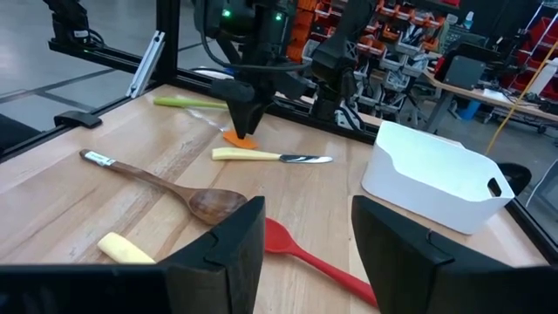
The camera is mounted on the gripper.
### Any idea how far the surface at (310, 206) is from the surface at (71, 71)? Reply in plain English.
The Euclidean distance from the surface at (310, 206) to the surface at (71, 71) measures 300.4 centimetres.

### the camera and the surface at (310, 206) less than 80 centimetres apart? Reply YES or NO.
YES

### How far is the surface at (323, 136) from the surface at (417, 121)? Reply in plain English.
The vector from the surface at (323, 136) to the surface at (417, 121) has a length of 287.2 centimetres.

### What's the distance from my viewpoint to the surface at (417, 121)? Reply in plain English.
The camera sees the surface at (417, 121) at a depth of 307.2 centimetres.

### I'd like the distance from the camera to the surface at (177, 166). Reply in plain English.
From where the picture was taken, the surface at (177, 166) is about 39.7 centimetres away.

